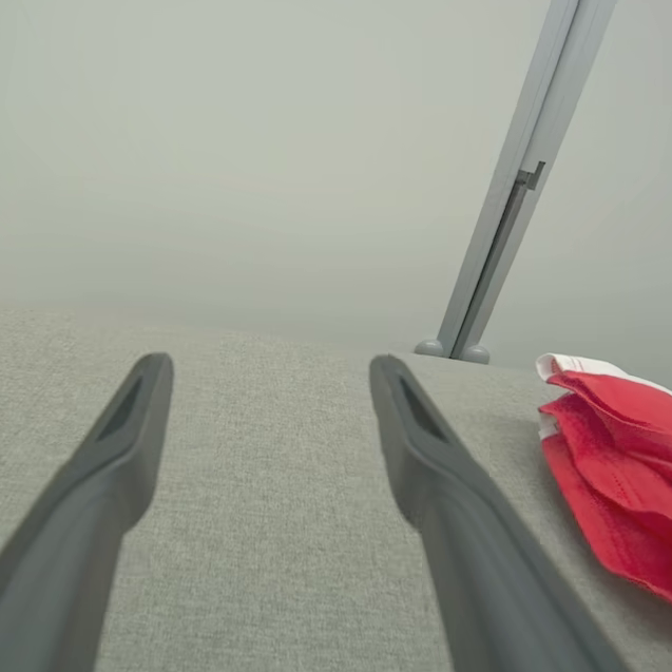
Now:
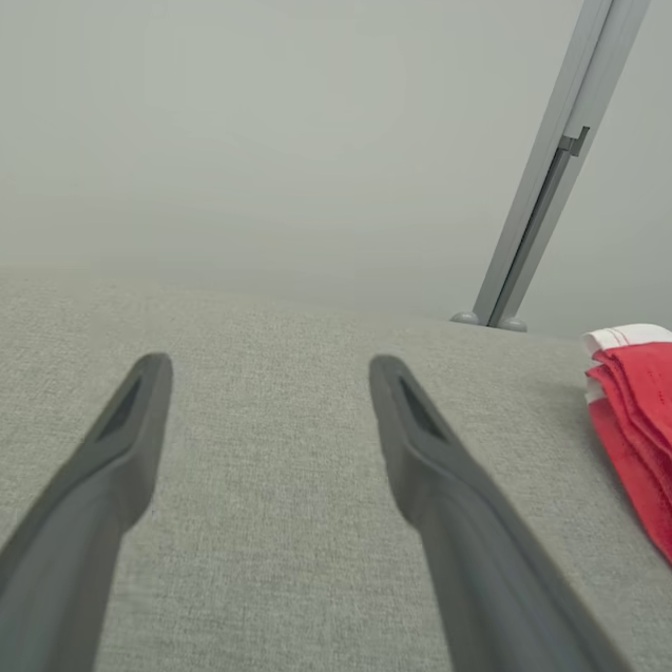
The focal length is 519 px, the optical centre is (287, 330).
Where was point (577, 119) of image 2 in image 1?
[535, 149]
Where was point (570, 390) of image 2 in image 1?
[524, 425]
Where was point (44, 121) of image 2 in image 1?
[7, 148]
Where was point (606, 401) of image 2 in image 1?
[558, 434]
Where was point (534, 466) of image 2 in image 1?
hidden
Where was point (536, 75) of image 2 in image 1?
[493, 112]
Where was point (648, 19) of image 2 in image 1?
[598, 61]
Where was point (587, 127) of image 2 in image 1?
[543, 161]
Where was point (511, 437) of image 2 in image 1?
hidden
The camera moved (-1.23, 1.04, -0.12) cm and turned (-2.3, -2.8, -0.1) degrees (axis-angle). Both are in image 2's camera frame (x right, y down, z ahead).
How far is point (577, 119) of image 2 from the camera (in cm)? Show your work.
Match in image 1: (535, 149)
Lens distortion: small
Without the rotation = (535, 149) rotated by (2.3, 2.8, 0.1) degrees = (571, 121)
Disparity in x = 571 - 577 = -6 px, too small to triangulate
Depth by eye ~ 61.8 cm
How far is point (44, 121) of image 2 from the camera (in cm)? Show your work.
Match in image 1: (7, 148)
Lens distortion: small
Without the rotation = (7, 148) rotated by (2.3, 2.8, 0.1) degrees = (35, 129)
Disparity in x = 35 - 44 = -9 px, too small to triangulate
Depth by eye ~ 66.4 cm
